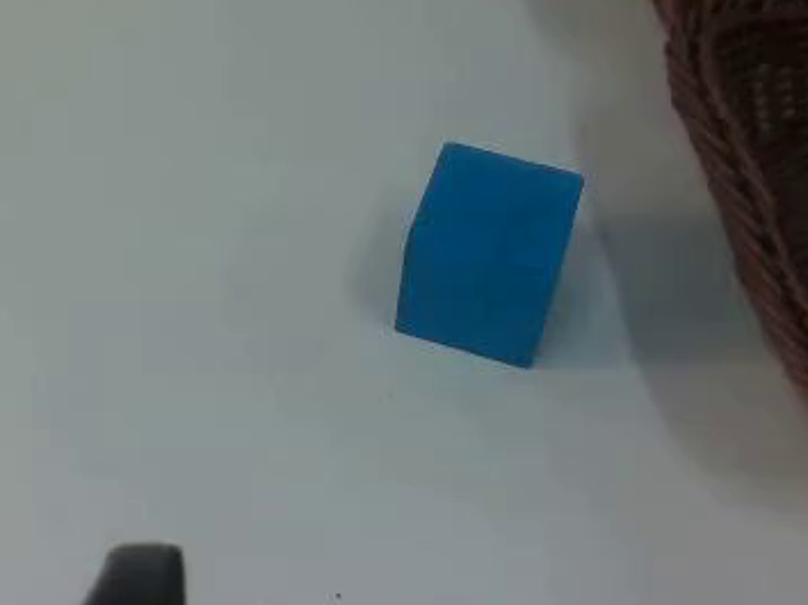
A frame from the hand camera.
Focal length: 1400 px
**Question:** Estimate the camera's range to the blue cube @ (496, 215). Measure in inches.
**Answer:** 18.1 inches

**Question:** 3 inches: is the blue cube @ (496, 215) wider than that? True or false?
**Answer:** false

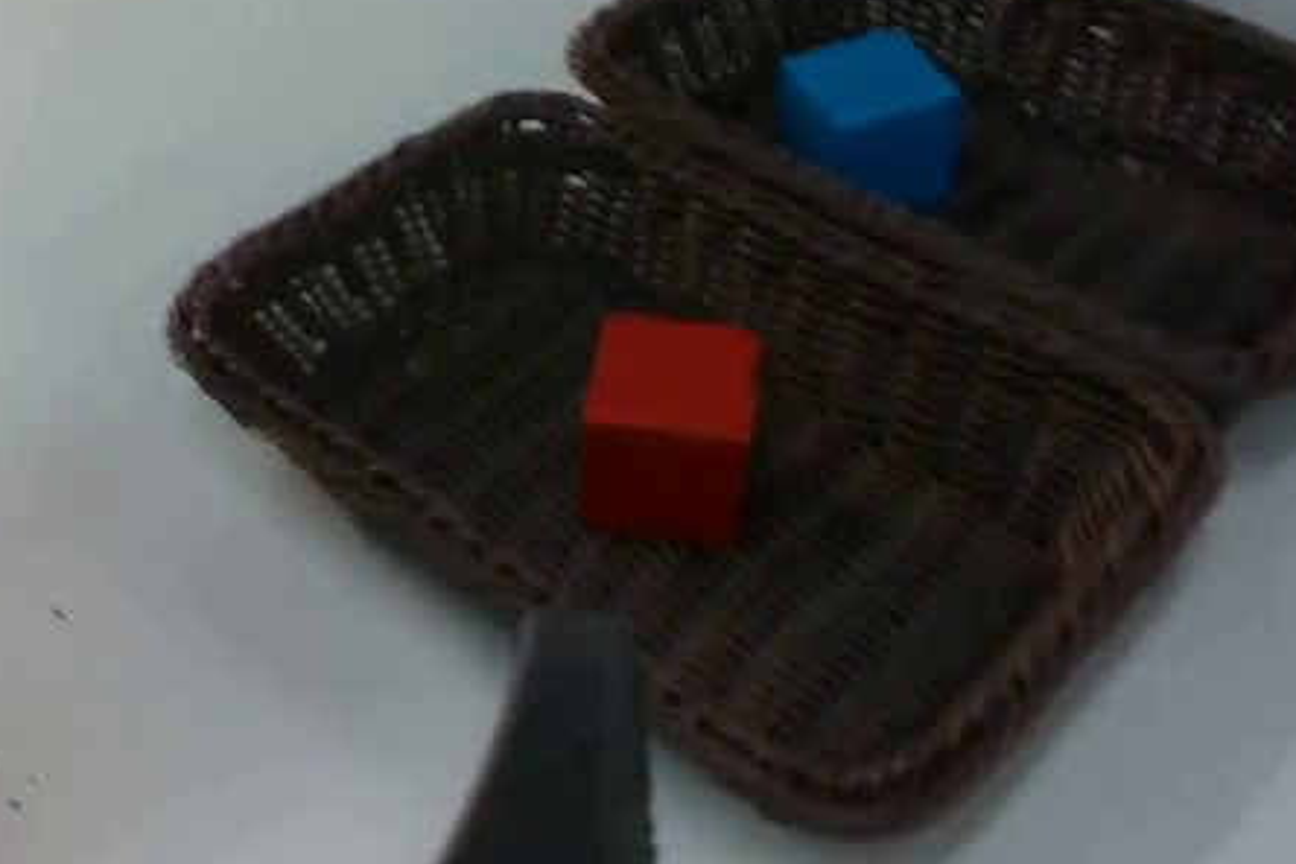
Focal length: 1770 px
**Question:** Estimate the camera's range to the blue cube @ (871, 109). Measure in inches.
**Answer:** 25.3 inches

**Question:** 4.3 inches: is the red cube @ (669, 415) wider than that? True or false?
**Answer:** false

